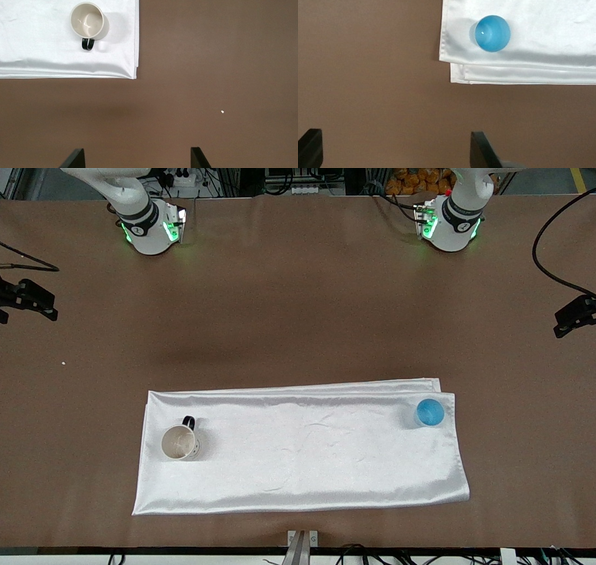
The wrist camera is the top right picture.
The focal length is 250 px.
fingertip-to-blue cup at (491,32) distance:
16.4 inches
